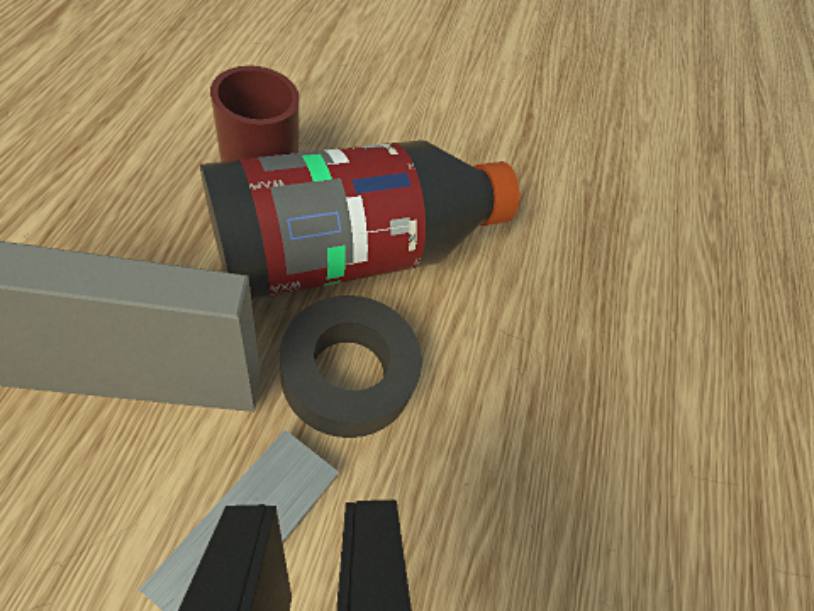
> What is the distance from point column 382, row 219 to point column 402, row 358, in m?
0.06 meters
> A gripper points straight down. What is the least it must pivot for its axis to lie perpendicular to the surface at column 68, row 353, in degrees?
90 degrees
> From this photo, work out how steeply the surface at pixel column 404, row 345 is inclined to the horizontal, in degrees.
0 degrees
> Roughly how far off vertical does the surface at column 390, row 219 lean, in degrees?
43 degrees
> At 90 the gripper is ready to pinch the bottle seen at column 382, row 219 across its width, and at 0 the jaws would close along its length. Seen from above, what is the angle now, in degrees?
18 degrees
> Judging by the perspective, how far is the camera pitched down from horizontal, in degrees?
56 degrees
